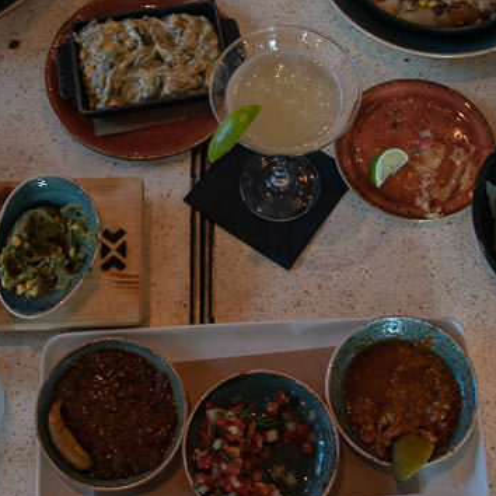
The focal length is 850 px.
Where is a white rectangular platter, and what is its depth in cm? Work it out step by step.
Pixel: (234, 357)
Endpoints: (37, 449), (479, 449)
Apparent span = 479 − 37 = 442 px
Actual span ≈ 33.9 cm
Depth = focal length × actual span / apparent span = 850 × 33.9 / 442 = 65.2 cm
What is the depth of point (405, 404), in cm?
64.8
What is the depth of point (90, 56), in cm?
78.5
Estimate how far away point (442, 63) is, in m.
0.81
